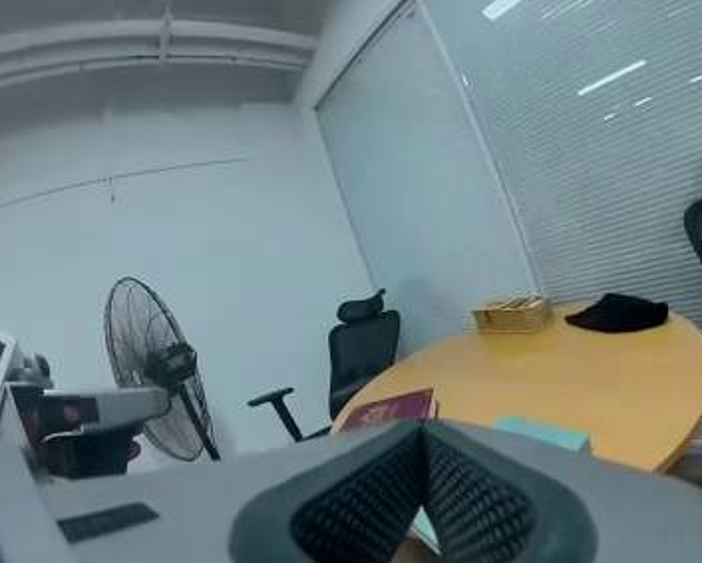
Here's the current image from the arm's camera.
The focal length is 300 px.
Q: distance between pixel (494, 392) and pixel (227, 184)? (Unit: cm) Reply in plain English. The actual distance between pixel (494, 392) and pixel (227, 184) is close to 185.2 cm.
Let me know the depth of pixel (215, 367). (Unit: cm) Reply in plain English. The range from the camera to pixel (215, 367) is 165.1 cm.
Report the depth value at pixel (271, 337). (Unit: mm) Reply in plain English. From where the picture was taken, pixel (271, 337) is about 1776 mm away.
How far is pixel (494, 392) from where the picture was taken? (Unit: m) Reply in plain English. Relative to the camera, pixel (494, 392) sits at a depth of 0.618 m.
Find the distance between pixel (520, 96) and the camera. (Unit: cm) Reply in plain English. The distance from the camera to pixel (520, 96) is 86.4 cm.
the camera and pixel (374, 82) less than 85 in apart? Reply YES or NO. YES
